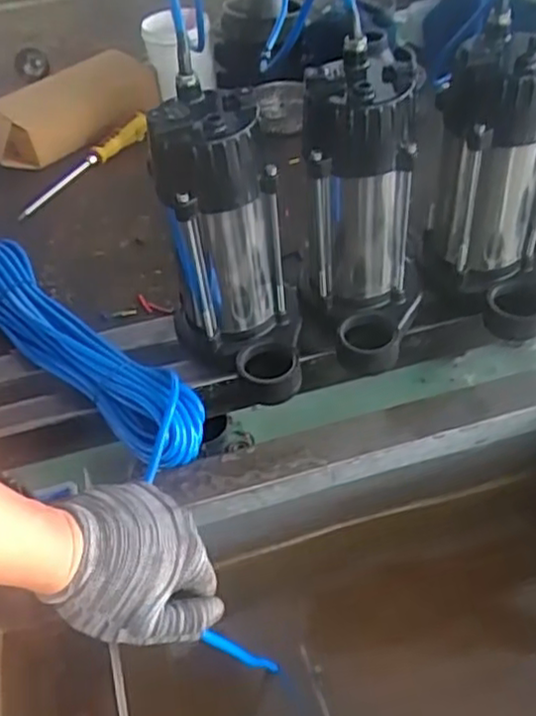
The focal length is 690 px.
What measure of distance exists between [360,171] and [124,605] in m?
0.360

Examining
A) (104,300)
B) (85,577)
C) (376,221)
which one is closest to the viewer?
(85,577)

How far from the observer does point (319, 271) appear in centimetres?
64.2

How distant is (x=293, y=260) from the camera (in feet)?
2.484

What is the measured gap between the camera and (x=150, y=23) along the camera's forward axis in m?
0.942

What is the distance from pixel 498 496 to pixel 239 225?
38.3cm

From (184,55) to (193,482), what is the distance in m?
0.339

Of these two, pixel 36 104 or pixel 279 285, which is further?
pixel 36 104

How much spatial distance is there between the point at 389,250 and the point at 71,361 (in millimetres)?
307

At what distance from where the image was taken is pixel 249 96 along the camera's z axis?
1.719 ft

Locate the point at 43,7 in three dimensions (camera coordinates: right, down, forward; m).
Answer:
(-0.432, -0.673, 1.336)

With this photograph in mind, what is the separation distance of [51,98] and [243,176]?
1.693 ft

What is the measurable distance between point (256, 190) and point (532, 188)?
25.4 cm

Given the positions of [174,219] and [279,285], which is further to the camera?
[279,285]

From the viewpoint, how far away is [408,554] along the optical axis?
2.300 ft

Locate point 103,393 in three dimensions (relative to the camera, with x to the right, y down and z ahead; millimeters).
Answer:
(-145, 31, 612)

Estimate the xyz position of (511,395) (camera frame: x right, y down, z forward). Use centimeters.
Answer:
(21.2, 3.2, 60.0)

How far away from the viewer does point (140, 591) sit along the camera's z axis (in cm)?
43.1

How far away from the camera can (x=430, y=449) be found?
1.980 ft

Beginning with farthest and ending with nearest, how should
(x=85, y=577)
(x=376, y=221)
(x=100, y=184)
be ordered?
(x=100, y=184)
(x=376, y=221)
(x=85, y=577)

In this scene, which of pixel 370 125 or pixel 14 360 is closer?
pixel 370 125

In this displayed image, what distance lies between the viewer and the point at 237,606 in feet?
2.229

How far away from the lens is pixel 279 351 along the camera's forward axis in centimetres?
62.5
